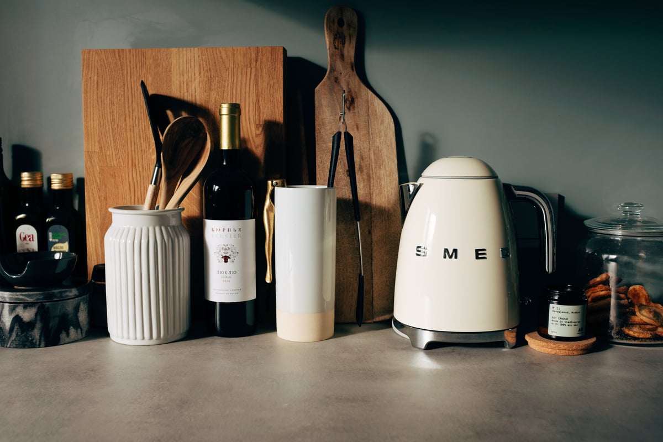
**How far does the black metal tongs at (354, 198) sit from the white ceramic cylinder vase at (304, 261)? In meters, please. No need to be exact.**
0.13 meters

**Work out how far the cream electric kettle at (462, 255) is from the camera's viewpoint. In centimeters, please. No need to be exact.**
98 centimeters

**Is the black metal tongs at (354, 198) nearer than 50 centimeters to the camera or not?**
no

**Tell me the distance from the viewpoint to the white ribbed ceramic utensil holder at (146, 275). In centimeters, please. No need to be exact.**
100 centimeters

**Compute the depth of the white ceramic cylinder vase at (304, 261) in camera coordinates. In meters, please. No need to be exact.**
1.01 meters

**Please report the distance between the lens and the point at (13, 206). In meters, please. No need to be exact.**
1.17 meters

